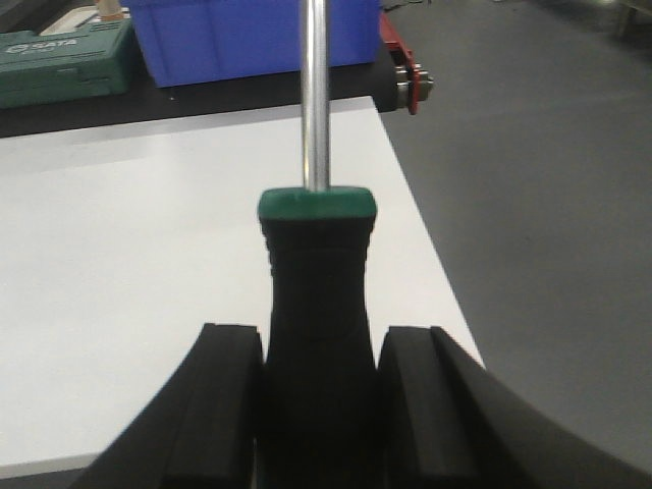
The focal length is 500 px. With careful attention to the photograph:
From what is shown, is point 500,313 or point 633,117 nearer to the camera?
point 500,313

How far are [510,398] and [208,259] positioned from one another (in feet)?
1.903

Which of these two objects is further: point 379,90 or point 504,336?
point 504,336

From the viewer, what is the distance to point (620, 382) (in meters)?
1.253

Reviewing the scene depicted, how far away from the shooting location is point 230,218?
70.4 cm

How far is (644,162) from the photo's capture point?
2009 millimetres

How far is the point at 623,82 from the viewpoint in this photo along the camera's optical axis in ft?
8.554

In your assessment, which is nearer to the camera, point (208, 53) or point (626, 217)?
point (208, 53)

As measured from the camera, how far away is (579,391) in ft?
4.080

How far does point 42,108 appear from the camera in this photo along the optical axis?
3.233 feet

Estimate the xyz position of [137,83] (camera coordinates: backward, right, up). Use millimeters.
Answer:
(-1021, -378, 294)

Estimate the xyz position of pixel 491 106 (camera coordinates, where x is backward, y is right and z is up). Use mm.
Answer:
(-2513, 827, 608)

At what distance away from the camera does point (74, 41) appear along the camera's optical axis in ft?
3.402

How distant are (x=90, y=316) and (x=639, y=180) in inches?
78.41

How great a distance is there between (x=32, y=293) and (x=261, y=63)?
0.593 metres

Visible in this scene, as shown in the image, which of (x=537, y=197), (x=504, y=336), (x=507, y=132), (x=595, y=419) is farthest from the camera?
(x=507, y=132)

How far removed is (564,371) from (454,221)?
66.8cm

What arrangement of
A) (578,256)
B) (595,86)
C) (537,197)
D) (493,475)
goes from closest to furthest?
(493,475) < (578,256) < (537,197) < (595,86)

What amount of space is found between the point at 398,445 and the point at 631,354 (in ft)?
4.871

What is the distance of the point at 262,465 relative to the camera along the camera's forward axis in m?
0.103

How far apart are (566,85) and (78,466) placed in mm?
2805

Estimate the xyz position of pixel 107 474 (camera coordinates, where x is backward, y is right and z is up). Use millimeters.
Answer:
(-70, -30, -34)

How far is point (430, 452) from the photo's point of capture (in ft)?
0.256
